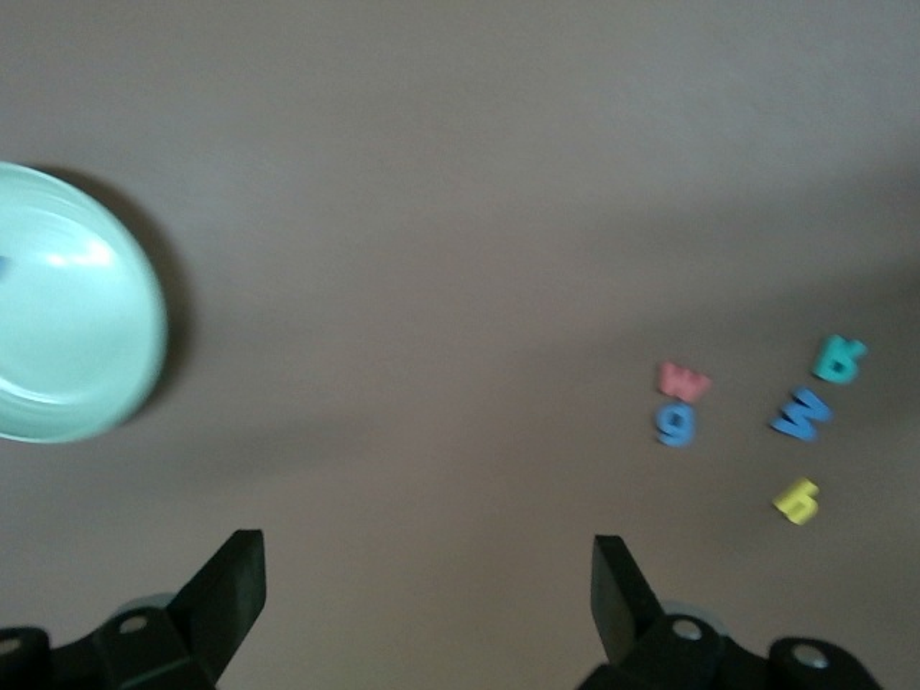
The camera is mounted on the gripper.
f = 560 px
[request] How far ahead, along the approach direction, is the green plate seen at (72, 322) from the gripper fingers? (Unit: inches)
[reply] 9.9 inches.
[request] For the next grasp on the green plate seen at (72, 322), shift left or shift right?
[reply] Left.
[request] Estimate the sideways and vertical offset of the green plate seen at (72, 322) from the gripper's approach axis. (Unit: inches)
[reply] 11.1 inches left, 2.4 inches up.
